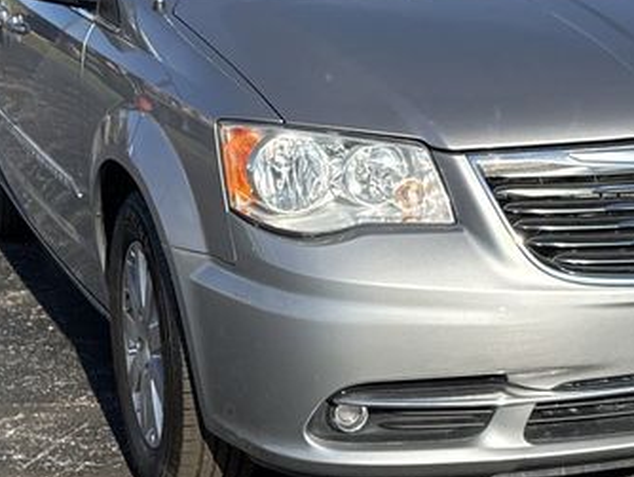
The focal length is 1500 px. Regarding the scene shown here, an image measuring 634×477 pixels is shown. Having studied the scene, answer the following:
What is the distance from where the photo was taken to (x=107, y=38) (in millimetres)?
4114

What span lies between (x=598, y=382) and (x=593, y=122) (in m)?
0.56

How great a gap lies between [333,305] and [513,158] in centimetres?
50

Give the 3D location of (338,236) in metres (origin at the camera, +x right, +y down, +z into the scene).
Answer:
(0.05, 0.00, 3.22)

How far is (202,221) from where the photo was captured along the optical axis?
11.1 feet

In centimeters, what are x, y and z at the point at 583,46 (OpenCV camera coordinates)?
(64, -46, 358)

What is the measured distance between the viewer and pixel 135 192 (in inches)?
150

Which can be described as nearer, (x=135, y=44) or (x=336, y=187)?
(x=336, y=187)

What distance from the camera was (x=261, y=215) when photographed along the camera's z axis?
327cm

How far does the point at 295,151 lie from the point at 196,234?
305mm

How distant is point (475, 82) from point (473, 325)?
60 cm

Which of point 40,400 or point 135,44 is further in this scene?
point 40,400

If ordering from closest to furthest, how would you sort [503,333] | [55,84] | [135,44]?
[503,333] → [135,44] → [55,84]

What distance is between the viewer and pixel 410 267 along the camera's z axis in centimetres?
315

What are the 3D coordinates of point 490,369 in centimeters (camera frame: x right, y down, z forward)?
(37, 28, 317)

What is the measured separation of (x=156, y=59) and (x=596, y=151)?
1156 mm

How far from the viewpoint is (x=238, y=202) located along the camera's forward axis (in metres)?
3.30

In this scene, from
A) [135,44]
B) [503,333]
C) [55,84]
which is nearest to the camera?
[503,333]

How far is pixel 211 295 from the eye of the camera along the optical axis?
333 cm

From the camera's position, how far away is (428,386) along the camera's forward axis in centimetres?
322

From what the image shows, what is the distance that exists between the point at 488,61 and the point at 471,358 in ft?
2.48

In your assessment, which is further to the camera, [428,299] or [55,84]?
[55,84]

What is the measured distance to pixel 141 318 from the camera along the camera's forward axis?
3.90 m
